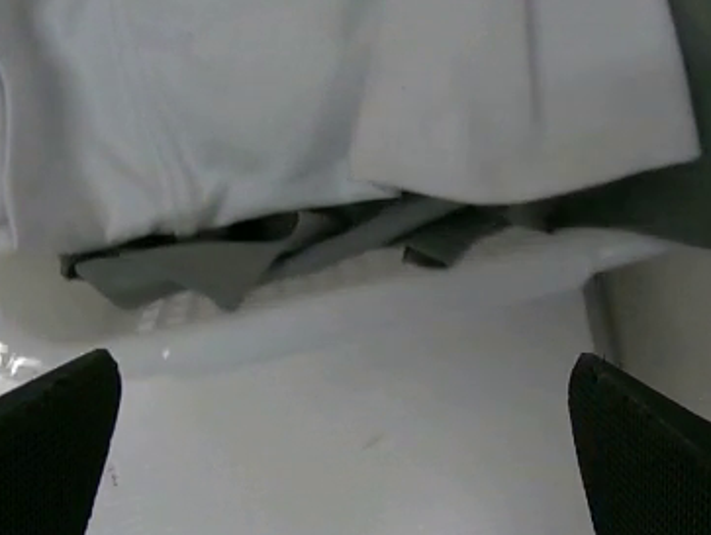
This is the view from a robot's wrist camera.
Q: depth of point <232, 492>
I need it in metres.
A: 0.352 meters
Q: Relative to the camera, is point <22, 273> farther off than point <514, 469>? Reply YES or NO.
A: NO
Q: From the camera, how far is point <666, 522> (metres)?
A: 0.098 meters
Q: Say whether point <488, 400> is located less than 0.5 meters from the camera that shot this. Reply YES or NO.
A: YES
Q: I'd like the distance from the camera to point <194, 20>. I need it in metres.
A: 0.268 meters
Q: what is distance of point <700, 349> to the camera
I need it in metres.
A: 0.320 meters
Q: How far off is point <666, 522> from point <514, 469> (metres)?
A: 0.276 meters
